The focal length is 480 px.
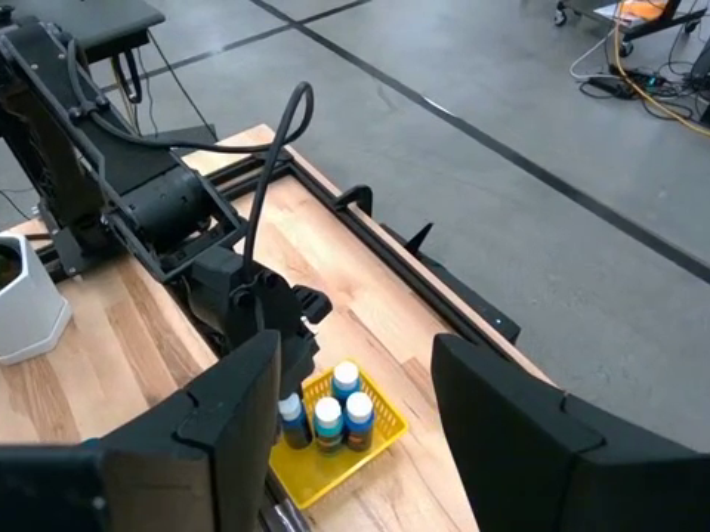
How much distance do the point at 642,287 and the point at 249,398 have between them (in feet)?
6.88

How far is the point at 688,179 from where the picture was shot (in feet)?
7.49

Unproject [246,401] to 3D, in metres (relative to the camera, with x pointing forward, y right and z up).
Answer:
(0.075, -0.017, -0.021)

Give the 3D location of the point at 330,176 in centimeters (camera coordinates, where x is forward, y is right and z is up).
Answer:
(230.7, -12.3, 42.9)

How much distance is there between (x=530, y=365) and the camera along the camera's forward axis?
65.1cm

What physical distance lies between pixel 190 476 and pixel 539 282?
196.1cm

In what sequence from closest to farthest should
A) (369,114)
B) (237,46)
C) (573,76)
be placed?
1. (369,114)
2. (573,76)
3. (237,46)

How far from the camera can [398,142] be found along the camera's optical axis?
249.2 centimetres

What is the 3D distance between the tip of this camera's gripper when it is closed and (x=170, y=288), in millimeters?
306

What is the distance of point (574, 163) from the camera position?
7.780ft

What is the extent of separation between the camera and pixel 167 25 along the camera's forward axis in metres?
3.42

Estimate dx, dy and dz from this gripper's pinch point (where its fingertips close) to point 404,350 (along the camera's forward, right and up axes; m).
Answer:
(0.560, 0.066, -0.098)

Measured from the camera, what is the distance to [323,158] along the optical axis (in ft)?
7.86

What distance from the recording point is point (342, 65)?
301.9 centimetres

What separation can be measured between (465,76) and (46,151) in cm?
276.4

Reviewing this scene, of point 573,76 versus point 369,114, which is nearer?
point 369,114

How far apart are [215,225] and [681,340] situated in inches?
72.15

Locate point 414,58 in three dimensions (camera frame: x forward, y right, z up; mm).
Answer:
(3064, 368, 1306)

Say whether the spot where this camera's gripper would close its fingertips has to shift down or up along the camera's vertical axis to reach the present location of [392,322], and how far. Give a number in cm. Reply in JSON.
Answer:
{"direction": "down", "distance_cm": 6.3}

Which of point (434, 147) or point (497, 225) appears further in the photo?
point (434, 147)

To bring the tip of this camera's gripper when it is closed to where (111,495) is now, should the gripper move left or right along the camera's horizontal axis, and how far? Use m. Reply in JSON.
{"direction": "left", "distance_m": 0.019}

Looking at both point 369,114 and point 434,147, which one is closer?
point 434,147

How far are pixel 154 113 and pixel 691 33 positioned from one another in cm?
322.0

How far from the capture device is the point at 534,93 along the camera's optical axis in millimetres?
2786

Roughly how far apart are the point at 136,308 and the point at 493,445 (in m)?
0.72

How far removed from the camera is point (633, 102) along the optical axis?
2.72 metres

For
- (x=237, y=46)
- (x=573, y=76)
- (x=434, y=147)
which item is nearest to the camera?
(x=434, y=147)
